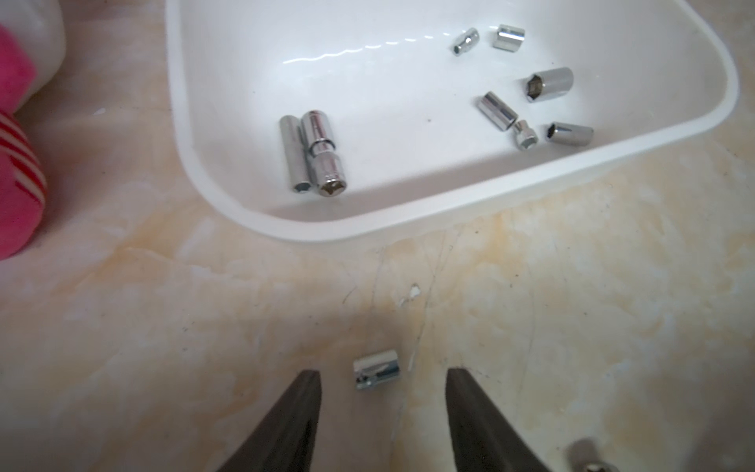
the small socket sideways distance from gripper: 0.002 m left
axial distance tip to the small socket: 0.019 m
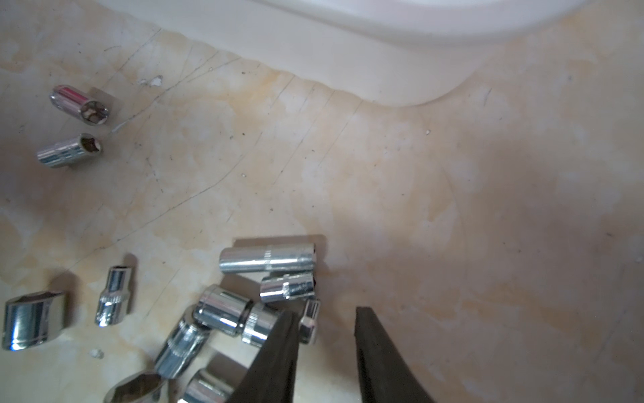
the small socket at (308, 320) sideways distance from gripper: 0.008 m left
axial distance tip to the small socket at (308, 320): 0.009 m
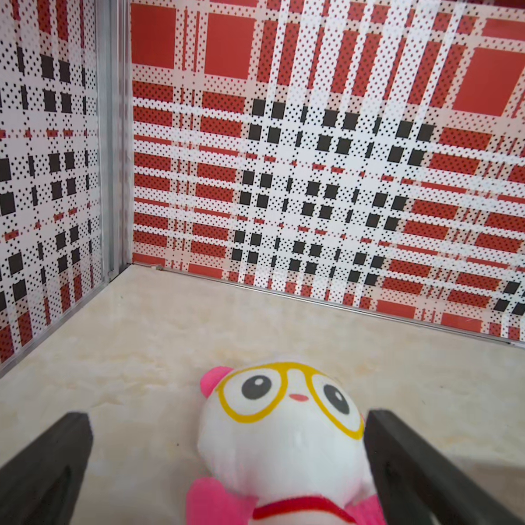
the pink-and-white plush doll at (278, 432) sideways distance from gripper: 0.032 m right
axial distance tip to the pink-and-white plush doll at (278, 432): 0.052 m
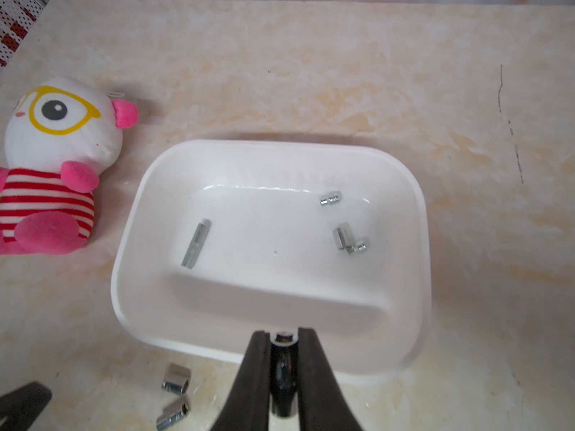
the white storage box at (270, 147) sideways distance from gripper: 0.012 m left
axial distance tip to the white storage box: 0.163 m
